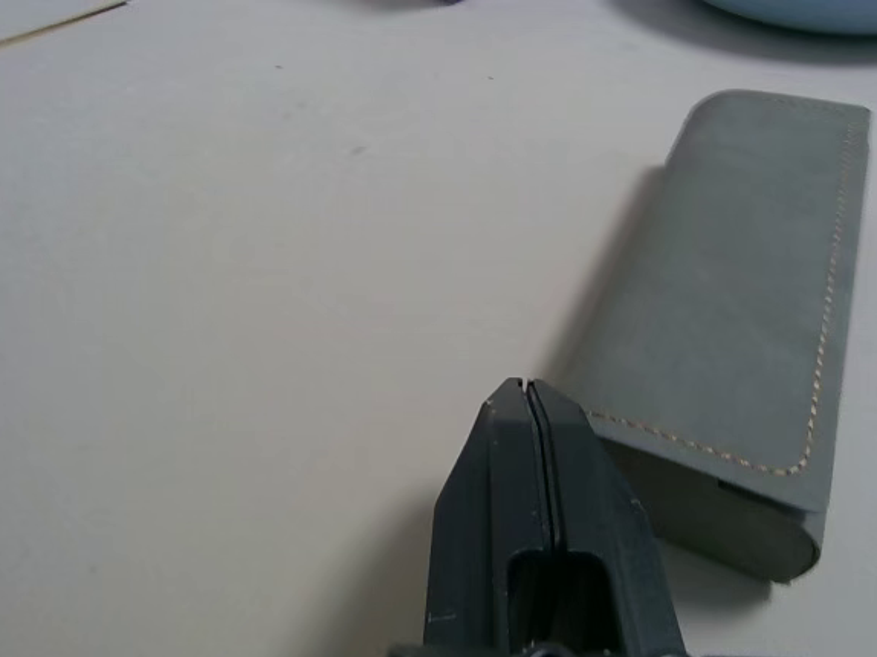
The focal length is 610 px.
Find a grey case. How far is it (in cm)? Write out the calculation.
Position in the image: (705, 370)
Opposite edges: (596, 317), (845, 345)
Size in the image = sqrt((845 - 596)**2 + (345 - 317)**2) = 251 px
True size ~ 5.7 cm
Depth = focal length * true size / size in the image = 610 * 5.7 / 251 = 13.9 cm
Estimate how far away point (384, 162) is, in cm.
25.2
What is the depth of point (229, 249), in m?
0.21
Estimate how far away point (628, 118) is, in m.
0.28
